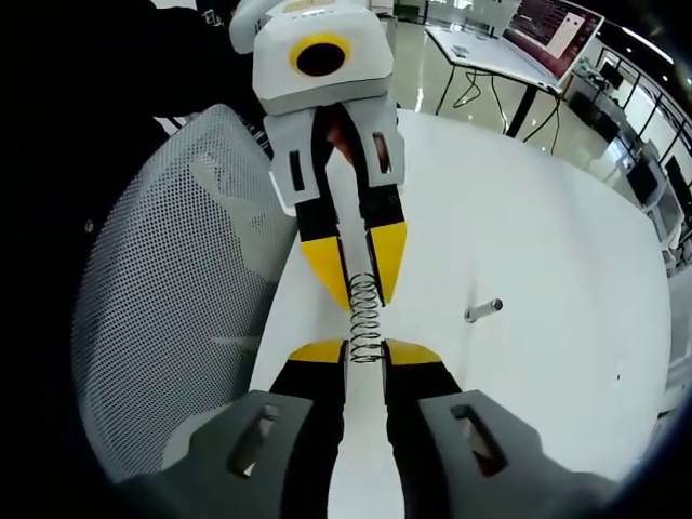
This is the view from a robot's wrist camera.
**Distance of the bare metal pin located at (x=484, y=311) from camera < 380mm?**
yes

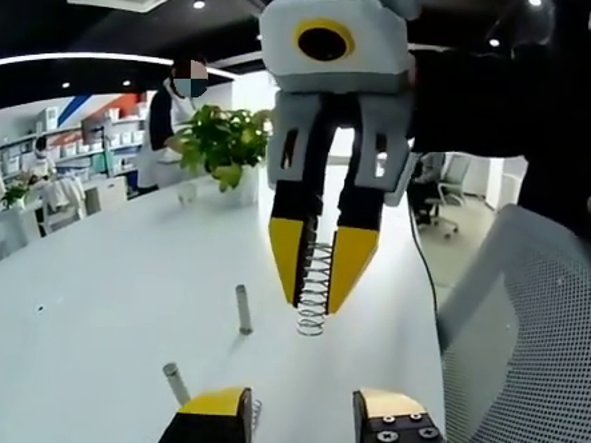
**Distance of the surface at (x=458, y=414) from camera < 100mm?**
no

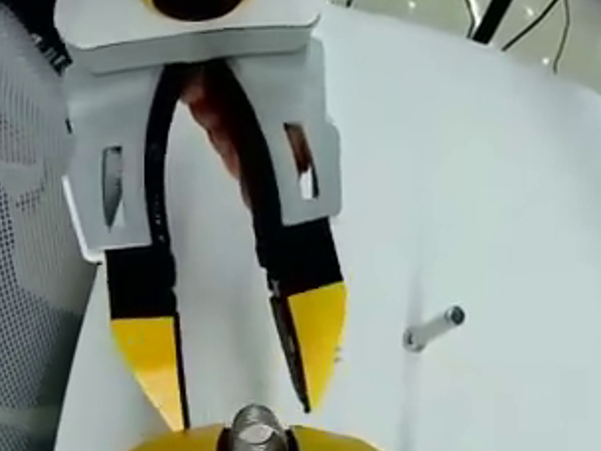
**Distance of the surface at (x=455, y=214) from camera < 840mm?**
yes

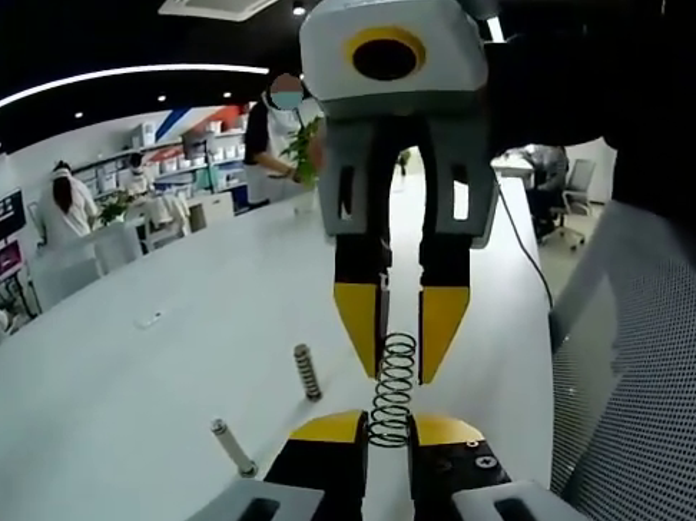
**Distance of the thicker spring located at (x=305, y=369) from camera < 100mm?**
no

